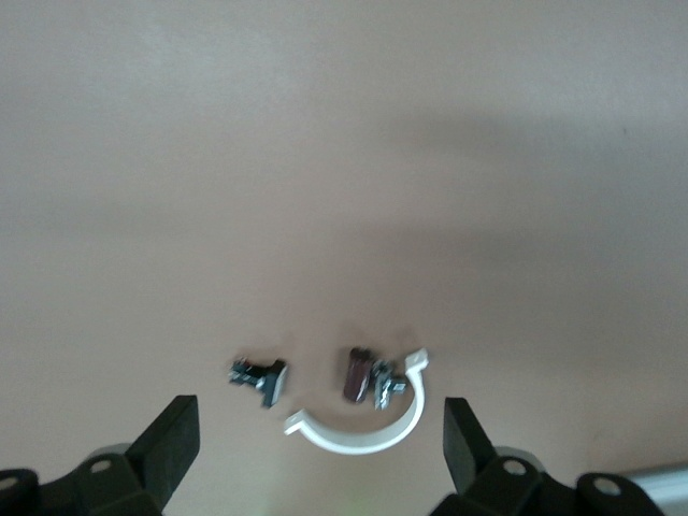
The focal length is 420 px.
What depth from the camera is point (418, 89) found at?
386 mm

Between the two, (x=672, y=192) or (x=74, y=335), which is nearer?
(x=672, y=192)

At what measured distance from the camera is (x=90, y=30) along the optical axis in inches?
14.58

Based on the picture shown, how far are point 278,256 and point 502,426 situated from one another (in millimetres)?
360

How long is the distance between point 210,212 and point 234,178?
4.5 centimetres

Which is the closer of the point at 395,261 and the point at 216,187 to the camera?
the point at 216,187

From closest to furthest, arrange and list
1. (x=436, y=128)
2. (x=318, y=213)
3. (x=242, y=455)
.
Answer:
(x=436, y=128) → (x=318, y=213) → (x=242, y=455)

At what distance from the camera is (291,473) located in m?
0.57

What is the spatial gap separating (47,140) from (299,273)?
11.08 inches

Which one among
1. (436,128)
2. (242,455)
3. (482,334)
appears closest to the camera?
(436,128)

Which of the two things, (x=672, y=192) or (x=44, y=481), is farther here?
(x=44, y=481)

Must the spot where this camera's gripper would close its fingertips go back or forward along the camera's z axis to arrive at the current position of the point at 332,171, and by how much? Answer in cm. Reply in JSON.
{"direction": "forward", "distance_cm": 25.1}

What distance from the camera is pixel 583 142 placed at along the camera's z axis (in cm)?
40.0

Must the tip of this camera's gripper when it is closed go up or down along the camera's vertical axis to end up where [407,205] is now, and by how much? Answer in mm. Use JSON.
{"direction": "up", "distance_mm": 120}

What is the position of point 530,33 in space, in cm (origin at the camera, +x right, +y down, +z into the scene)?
(16.3, -20.3, 36.7)

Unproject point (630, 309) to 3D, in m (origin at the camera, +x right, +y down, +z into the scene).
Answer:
(0.321, 0.053, 0.468)

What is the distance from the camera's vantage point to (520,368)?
50.0 centimetres

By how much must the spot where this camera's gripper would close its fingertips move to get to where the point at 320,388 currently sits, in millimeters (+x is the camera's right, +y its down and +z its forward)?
(-22, 94, 352)

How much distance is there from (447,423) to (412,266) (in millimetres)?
314

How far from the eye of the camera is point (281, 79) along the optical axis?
38.4cm

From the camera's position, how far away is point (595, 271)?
1.481 ft

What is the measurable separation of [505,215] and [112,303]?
44.6 centimetres

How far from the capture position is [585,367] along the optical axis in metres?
0.50

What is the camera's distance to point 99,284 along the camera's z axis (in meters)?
0.47

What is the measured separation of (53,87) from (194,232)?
0.600ft

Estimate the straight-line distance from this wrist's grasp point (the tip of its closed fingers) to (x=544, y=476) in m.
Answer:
0.08

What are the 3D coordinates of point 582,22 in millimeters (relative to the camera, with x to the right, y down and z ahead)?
(206, -211, 363)
